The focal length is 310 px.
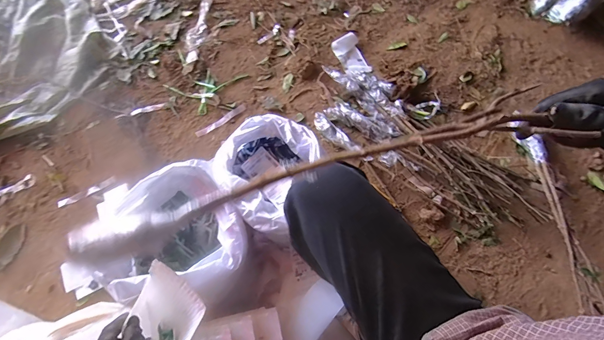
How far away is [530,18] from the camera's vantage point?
1002 millimetres

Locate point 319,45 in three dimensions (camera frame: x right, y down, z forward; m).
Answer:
(0.061, -0.418, 1.055)

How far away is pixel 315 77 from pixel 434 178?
0.49m

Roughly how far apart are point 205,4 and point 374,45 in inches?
24.08

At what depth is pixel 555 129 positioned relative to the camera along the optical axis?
0.998ft

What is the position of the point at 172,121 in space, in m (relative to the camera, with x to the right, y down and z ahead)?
(-0.405, -0.152, 0.990)

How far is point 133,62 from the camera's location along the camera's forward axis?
1.06 meters

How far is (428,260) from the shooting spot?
49.5 cm

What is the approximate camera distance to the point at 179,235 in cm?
72.9

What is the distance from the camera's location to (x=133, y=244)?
34.5 cm

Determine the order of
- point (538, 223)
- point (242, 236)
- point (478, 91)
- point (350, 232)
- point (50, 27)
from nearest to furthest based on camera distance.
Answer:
point (350, 232), point (242, 236), point (538, 223), point (478, 91), point (50, 27)

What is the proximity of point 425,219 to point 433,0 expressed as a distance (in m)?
0.76

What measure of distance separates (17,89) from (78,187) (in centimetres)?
41.8

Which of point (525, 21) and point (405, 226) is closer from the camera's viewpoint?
point (405, 226)

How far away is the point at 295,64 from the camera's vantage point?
103.9 centimetres

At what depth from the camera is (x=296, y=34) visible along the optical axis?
3.516ft

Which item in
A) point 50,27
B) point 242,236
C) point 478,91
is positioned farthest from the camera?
point 50,27

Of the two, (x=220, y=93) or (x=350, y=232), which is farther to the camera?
(x=220, y=93)

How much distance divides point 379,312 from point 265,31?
0.96m

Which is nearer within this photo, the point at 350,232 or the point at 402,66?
the point at 350,232

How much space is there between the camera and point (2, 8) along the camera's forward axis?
112.6 centimetres

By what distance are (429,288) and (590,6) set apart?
3.449ft

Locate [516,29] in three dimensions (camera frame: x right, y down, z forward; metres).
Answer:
(0.696, -0.457, 1.004)
